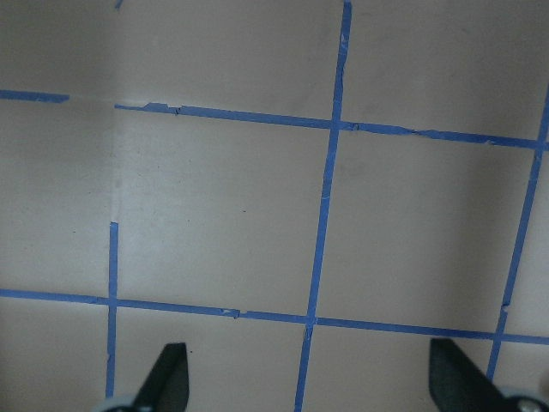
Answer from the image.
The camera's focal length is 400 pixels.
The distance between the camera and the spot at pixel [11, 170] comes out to 18.2 inches.
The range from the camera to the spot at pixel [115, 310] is 19.5 inches.
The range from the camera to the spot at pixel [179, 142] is 18.0 inches.
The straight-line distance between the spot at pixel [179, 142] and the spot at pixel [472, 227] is 14.1 inches.
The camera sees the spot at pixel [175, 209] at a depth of 18.6 inches.
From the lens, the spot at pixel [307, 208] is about 18.6 inches away.
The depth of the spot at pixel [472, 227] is 18.7 inches.
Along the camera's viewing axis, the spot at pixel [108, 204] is 18.5 inches out.
